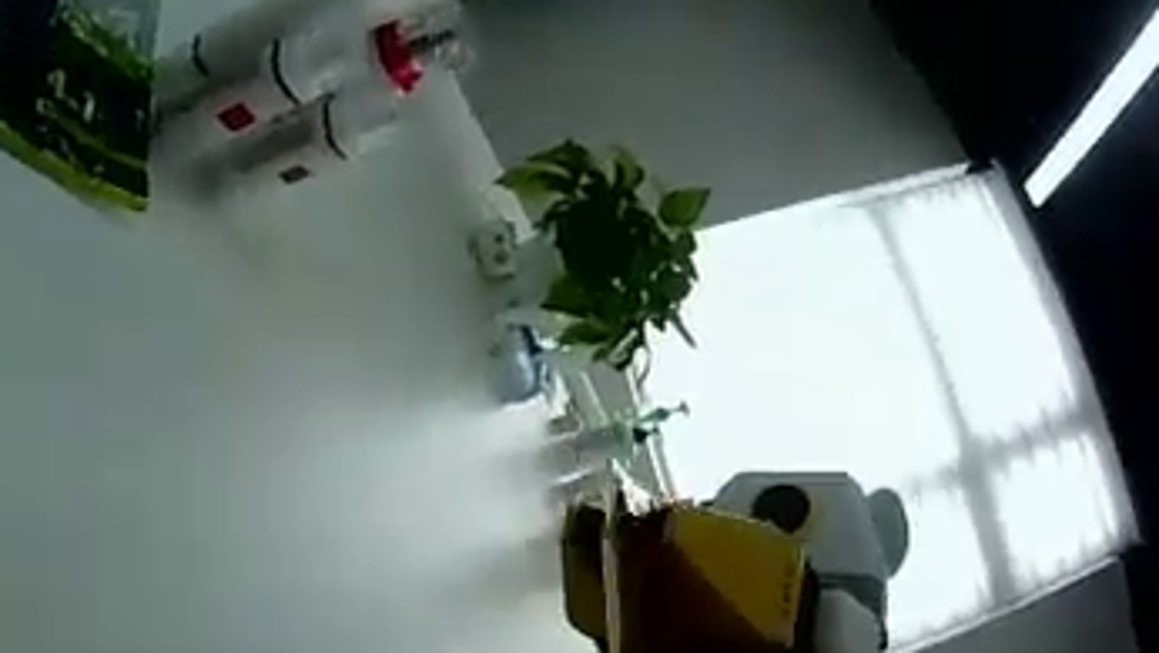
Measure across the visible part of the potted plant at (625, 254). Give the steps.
Physical span ≈ 30.5 cm
Edges: (594, 154), (650, 330)
Span in the image = √((650 - 594)² + (330 - 154)²) = 185 px
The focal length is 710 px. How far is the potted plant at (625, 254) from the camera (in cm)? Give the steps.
Distance = focal length × physical span / span in the image = 710 × 30.5 / 185 = 117.1 cm
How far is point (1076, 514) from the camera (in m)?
2.313
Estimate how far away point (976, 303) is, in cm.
250.0
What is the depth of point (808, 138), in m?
2.659
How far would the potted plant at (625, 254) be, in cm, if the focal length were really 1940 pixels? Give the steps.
Distance = focal length × physical span / span in the image = 1940 × 30.5 / 185 = 319.8 cm
